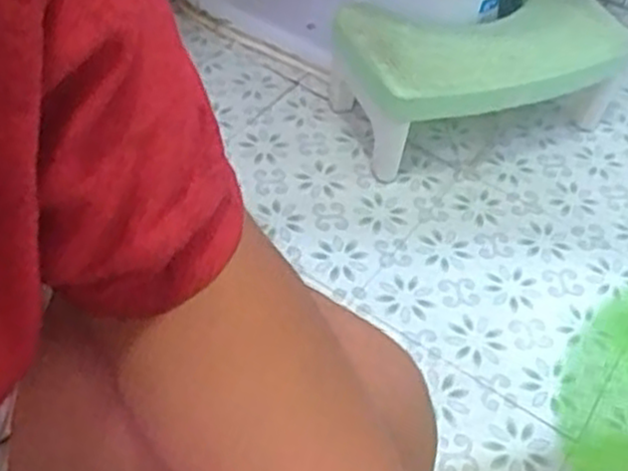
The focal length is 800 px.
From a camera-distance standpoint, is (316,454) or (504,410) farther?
(504,410)

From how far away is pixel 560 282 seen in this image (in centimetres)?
105.5

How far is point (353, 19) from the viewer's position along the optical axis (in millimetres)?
1158

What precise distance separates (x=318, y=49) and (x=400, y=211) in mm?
349

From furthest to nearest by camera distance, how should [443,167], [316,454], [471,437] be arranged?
1. [443,167]
2. [471,437]
3. [316,454]

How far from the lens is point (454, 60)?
108.9 cm

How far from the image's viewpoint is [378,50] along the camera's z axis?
42.39 inches

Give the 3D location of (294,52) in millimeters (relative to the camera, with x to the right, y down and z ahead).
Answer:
(-34, -312, 1345)

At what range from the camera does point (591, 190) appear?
1176 millimetres

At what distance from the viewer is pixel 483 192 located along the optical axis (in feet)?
3.80

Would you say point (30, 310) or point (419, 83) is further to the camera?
point (419, 83)

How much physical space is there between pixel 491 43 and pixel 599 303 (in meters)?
0.39

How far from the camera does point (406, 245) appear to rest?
3.518 ft

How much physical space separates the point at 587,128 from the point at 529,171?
0.535 ft

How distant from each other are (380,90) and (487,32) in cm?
18.7

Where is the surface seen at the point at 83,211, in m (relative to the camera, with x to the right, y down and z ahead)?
(-0.078, -0.008, 0.268)

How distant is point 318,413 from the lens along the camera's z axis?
302 millimetres

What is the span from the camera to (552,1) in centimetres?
120.3

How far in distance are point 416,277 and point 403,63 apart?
0.965ft

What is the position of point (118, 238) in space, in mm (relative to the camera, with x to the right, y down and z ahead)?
(-68, 1, 276)

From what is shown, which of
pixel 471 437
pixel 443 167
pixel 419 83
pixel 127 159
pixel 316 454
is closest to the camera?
pixel 127 159

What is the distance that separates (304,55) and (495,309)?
56.2 centimetres
